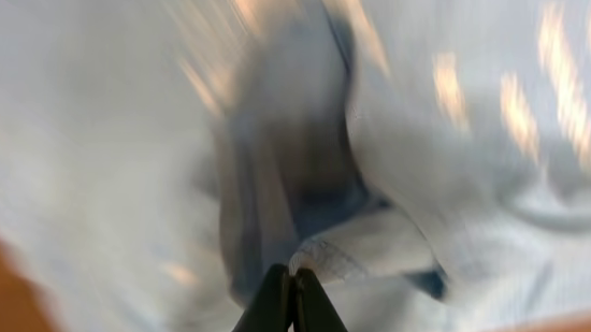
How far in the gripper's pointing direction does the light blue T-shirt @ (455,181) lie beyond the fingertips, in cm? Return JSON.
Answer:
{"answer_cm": 6.4}
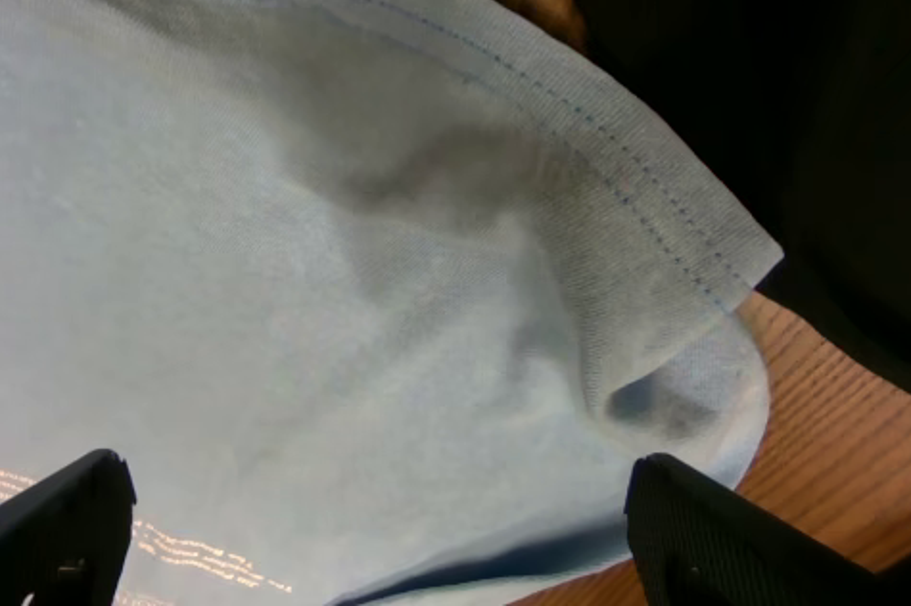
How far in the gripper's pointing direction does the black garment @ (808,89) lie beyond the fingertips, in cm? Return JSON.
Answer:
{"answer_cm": 4.5}
